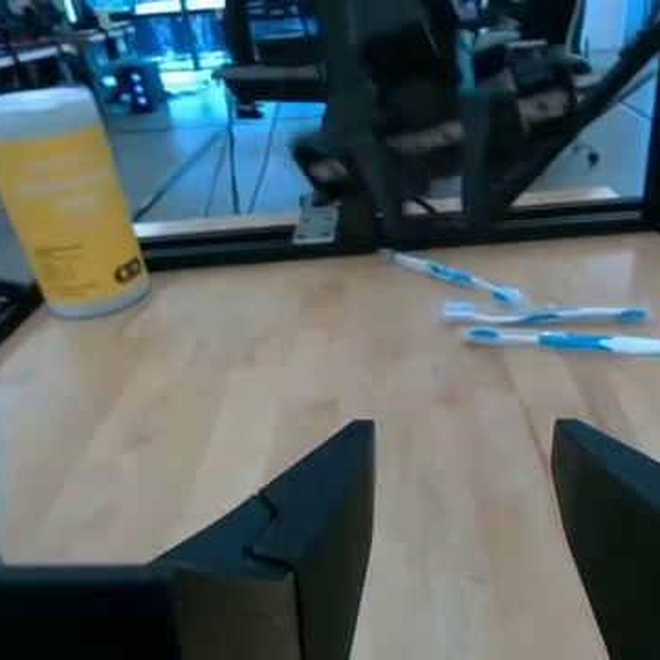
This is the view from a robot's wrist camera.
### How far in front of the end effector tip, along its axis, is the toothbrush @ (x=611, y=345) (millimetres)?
371 millimetres

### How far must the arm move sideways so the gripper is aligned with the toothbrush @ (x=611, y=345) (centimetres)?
right: 16.1 centimetres

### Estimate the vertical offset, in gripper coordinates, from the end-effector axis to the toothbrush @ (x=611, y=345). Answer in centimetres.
down: 12.3 centimetres

